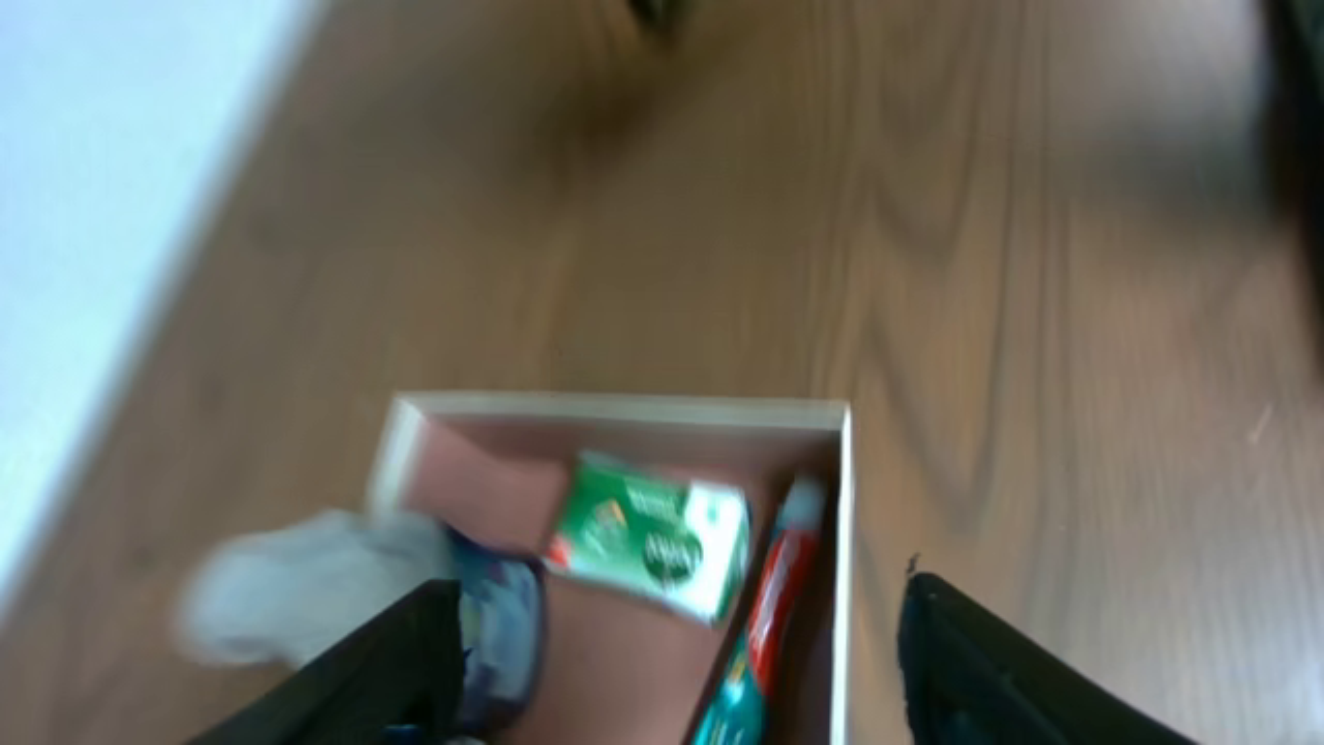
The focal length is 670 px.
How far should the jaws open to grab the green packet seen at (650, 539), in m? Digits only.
0.053
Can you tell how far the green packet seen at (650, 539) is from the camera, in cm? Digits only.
30.6
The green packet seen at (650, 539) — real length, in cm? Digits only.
8.9
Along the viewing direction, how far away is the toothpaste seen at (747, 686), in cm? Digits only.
28.1
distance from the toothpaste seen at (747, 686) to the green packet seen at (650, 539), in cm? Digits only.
7.4
